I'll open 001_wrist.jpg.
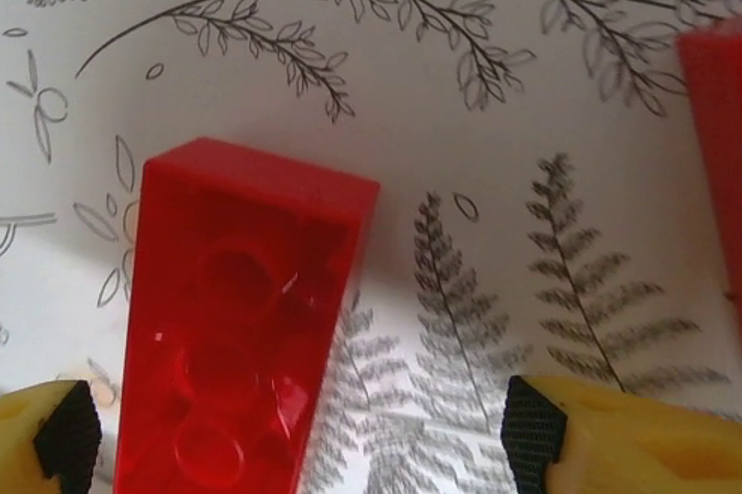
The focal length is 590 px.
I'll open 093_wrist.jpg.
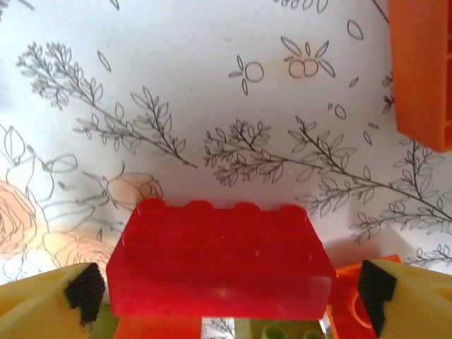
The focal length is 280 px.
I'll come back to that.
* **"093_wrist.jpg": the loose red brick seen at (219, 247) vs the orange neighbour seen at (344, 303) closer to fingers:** The loose red brick.
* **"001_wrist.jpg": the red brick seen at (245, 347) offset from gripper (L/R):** Left 0.008m.
